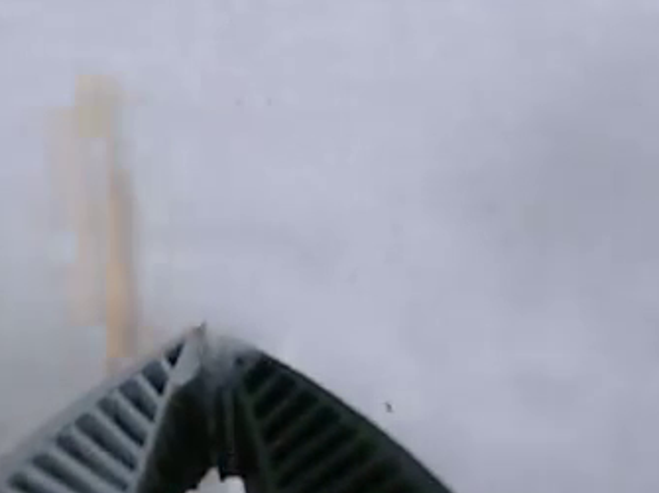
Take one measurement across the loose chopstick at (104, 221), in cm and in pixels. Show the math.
Real span ≈ 1.3 cm
Edge pixels: (68, 226), (134, 218)
Span in the image = sqrt((134 - 68)^2 + (226 - 218)^2) = 66 px
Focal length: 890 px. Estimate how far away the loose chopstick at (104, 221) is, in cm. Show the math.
Depth = focal length * real span / span in the image = 890 * 1.3 / 66 = 17.5 cm
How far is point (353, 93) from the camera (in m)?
0.16
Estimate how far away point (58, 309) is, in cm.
18.0
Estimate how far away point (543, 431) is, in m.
0.18
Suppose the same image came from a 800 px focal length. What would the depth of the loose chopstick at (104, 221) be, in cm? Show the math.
Depth = focal length * real span / span in the image = 800 * 1.3 / 66 = 15.8 cm
